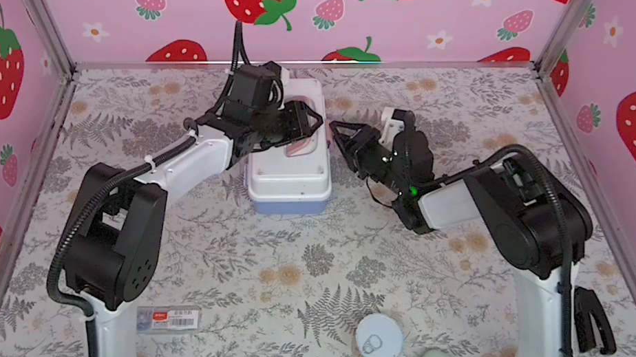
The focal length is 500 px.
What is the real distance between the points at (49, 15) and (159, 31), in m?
0.244
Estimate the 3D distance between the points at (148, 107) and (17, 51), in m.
0.293
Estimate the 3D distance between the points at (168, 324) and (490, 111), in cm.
82.2
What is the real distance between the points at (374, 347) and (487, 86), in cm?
70.4
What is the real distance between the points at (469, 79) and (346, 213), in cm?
48.8
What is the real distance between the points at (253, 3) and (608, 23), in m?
0.752
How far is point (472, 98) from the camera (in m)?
1.182
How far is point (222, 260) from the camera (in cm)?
92.5
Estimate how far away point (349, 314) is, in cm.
86.5
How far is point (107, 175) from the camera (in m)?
0.542
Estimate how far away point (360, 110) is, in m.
1.160
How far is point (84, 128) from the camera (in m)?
1.120
